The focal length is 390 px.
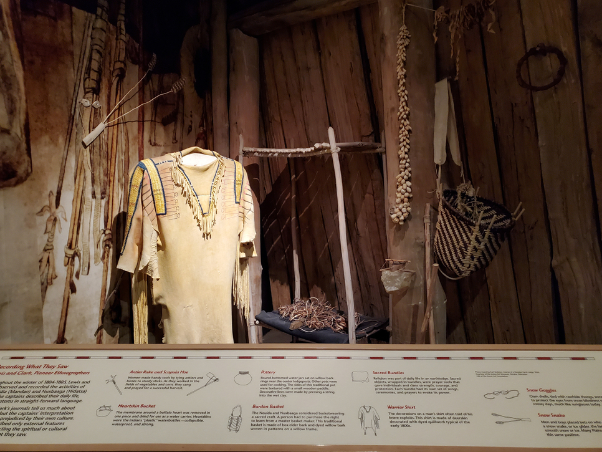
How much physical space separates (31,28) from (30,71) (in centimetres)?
18

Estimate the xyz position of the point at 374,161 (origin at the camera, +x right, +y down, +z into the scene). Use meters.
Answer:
(0.42, -0.37, 2.22)

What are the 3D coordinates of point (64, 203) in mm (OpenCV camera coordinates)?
(-1009, -96, 1651)

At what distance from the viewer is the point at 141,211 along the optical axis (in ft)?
5.21

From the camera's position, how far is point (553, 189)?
1.68 m

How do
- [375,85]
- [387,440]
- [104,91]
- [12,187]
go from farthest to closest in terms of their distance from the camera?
1. [375,85]
2. [104,91]
3. [12,187]
4. [387,440]

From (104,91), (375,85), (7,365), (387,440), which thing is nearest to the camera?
(387,440)

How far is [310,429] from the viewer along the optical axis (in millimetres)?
868

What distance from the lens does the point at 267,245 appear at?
2625 millimetres

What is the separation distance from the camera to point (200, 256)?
1610 mm

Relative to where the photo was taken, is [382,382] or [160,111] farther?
[160,111]

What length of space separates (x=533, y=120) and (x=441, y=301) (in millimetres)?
892

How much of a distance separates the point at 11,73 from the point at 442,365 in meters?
1.81

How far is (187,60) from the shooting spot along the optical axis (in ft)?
7.51

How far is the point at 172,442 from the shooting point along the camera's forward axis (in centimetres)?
85

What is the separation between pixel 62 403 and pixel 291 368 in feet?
1.81

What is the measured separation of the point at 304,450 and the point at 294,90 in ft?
6.80

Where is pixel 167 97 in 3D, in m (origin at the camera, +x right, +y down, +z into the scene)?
(-0.75, -0.72, 2.16)

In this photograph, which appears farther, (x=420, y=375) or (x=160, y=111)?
(x=160, y=111)

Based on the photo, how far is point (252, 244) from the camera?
178 centimetres

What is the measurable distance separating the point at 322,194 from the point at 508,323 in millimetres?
1196

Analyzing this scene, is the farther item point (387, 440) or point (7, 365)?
point (7, 365)

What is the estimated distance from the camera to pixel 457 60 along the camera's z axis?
1.65 m
